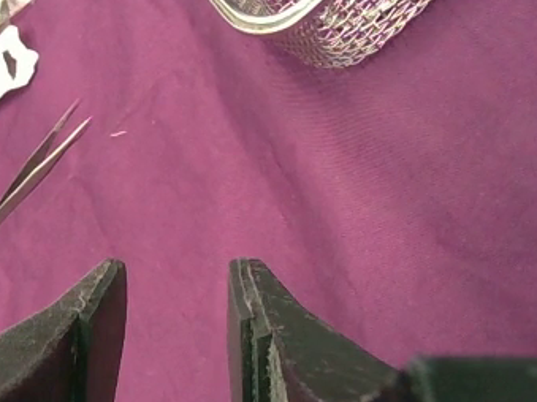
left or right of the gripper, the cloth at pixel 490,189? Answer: Right, as far as I can tell.
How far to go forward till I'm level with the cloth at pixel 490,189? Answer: 6.4 centimetres more.
